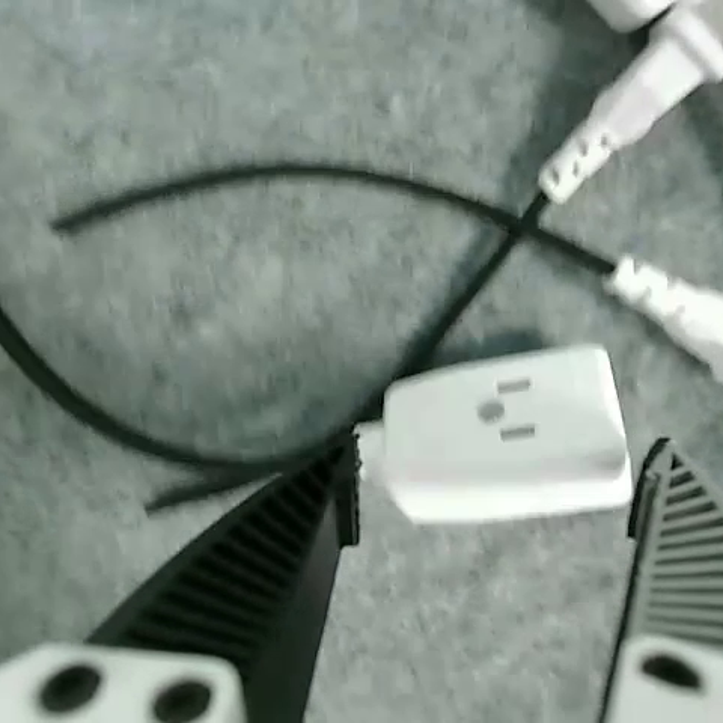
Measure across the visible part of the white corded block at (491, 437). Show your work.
True span ≈ 3.3 cm
Edges: (481, 362), (503, 519)
Span in the image = √((503 − 481)² + (519 − 362)²) = 159 px
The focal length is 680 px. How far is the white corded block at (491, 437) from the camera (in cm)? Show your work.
Distance = focal length × true span / span in the image = 680 × 3.3 / 159 = 14.1 cm
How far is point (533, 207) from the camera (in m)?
0.145
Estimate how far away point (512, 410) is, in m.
0.138
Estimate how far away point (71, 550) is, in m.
0.182
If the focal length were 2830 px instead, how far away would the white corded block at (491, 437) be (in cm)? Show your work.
Distance = focal length × true span / span in the image = 2830 × 3.3 / 159 = 58.7 cm
